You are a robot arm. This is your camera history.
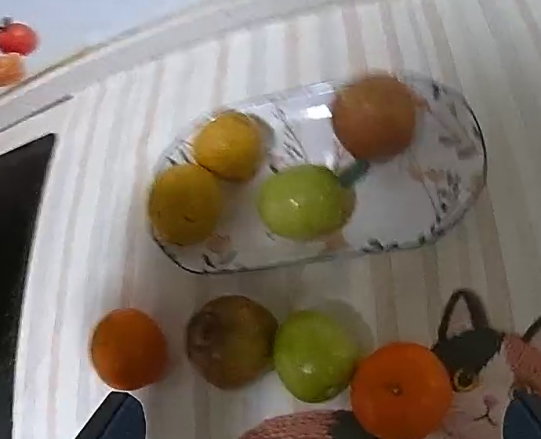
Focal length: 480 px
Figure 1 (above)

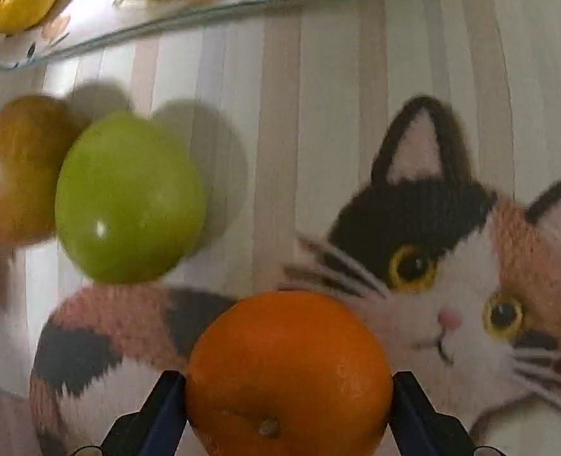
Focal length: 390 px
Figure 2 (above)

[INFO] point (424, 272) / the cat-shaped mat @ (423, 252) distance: 0.7 centimetres.
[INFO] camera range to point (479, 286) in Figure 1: 31.4 centimetres.
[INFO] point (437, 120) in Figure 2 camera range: 13.3 centimetres.
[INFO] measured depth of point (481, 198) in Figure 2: 12.8 centimetres.
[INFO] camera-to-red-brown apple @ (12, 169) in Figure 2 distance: 11.9 centimetres.
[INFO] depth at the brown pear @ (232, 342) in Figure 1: 30.5 centimetres.
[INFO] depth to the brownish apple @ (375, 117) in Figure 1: 33.3 centimetres.
